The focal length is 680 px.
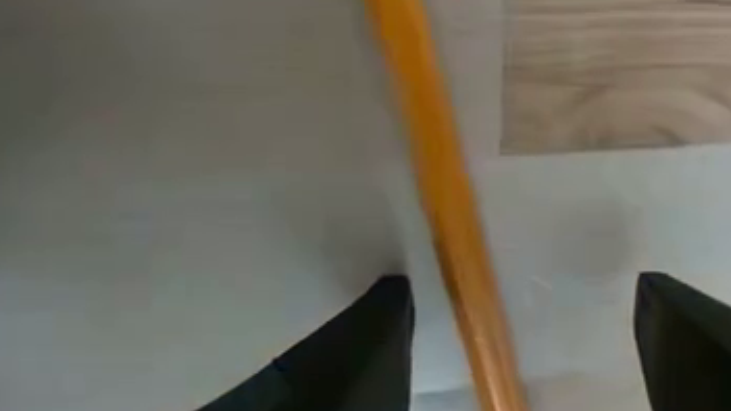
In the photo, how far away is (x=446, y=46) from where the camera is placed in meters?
0.094

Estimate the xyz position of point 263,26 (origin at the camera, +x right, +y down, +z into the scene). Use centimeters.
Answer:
(-1.3, -2.4, 9.1)

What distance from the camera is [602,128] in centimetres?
10.2

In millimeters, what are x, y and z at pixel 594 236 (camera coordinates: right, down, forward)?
(39, 5, 110)

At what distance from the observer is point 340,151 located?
0.329ft

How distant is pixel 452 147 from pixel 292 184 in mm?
24

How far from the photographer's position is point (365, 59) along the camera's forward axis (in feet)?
0.309

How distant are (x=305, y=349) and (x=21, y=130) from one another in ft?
0.163

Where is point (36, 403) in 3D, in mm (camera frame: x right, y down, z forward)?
(-52, 32, 117)

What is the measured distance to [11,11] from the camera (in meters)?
0.089

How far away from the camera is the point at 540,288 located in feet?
0.376

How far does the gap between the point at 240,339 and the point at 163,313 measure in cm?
1.3

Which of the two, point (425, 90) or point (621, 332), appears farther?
point (621, 332)

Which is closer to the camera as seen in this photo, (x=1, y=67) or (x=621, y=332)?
(x=1, y=67)

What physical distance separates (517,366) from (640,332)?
2.8 cm

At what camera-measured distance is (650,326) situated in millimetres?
94

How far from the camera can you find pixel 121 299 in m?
0.109

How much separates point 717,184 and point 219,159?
8.1cm

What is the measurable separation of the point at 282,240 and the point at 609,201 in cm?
5.3

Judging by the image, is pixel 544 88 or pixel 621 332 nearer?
pixel 544 88

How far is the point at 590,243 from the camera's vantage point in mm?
111
